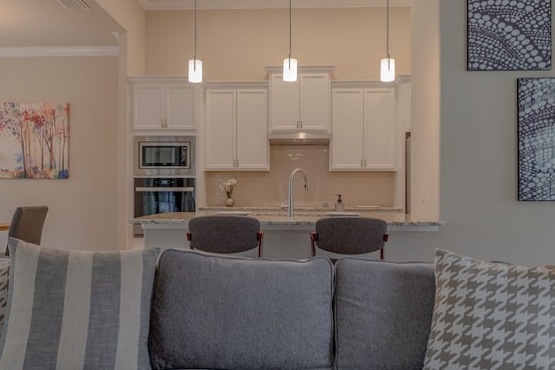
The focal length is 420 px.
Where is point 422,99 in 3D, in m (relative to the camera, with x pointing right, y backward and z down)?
(1.14, -3.27, -0.67)

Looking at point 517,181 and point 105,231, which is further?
point 105,231

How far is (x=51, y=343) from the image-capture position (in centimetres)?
130

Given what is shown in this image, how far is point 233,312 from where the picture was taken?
4.74 ft

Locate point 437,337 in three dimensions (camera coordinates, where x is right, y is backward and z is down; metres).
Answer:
(0.51, -1.33, 0.49)

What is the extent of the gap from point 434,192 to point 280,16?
3437 mm

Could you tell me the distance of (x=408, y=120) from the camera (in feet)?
15.5

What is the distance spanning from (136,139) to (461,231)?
359 cm

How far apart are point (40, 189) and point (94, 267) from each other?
15.6 feet

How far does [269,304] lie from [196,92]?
12.4 feet

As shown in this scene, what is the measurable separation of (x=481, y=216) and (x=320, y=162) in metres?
2.74

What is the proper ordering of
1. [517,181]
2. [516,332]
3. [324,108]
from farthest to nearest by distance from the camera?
[324,108], [517,181], [516,332]

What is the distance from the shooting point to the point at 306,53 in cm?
533

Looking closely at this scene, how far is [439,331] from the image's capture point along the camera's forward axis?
1334 mm

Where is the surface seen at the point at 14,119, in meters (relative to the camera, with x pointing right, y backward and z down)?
(-3.41, -5.44, -0.85)

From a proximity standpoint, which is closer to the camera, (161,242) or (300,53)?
(161,242)

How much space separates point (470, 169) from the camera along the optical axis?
2.79m

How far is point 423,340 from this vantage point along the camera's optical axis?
1.40 m

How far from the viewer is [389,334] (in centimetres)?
143

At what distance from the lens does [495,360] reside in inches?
48.8

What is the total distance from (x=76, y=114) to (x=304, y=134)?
2.99 m

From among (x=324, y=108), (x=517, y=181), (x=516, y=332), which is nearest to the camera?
(x=516, y=332)

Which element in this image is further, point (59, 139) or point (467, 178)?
point (59, 139)
